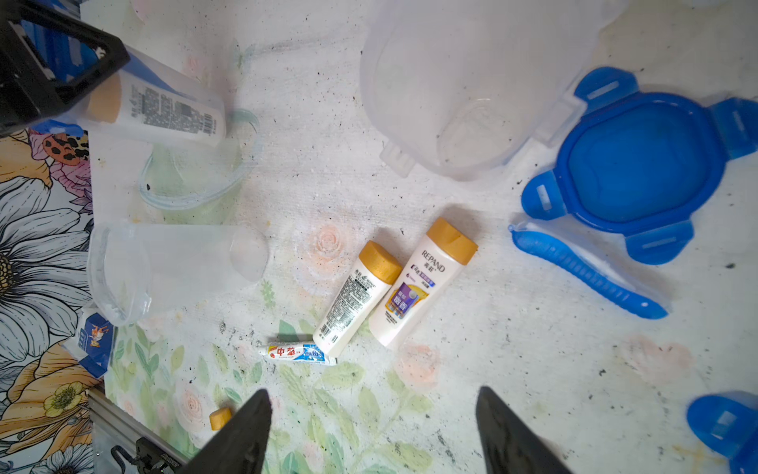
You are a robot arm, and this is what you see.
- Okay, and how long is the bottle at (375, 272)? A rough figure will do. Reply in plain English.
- 12 cm or so.
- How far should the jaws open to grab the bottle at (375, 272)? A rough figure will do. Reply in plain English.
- I'd say 4 cm.
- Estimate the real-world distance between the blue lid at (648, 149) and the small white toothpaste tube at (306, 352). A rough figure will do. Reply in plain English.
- 34 cm or so.
